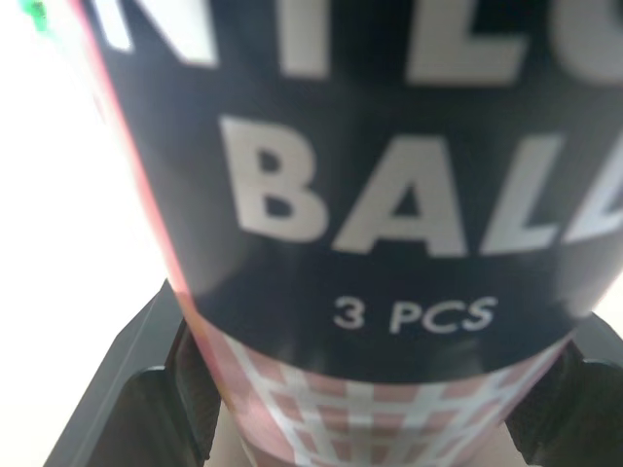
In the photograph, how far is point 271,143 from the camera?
3.8 cm

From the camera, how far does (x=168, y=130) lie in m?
0.041

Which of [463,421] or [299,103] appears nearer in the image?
[299,103]

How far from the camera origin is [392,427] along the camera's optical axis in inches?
2.21

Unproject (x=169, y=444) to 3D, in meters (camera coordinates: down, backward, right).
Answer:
(0.034, -0.062, -0.023)

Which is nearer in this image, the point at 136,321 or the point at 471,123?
the point at 471,123

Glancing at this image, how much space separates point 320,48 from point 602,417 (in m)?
0.065

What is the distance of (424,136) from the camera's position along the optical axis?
0.113ft

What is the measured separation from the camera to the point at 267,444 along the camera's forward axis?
6.6cm

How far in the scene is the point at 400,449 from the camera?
60mm

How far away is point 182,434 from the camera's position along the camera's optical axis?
0.063 meters

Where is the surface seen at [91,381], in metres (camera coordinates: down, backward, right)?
(0.022, -0.055, -0.032)

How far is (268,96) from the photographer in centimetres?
3.6

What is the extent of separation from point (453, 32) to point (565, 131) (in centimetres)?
1.5

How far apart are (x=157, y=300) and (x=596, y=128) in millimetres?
65

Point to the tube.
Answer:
[389, 194]
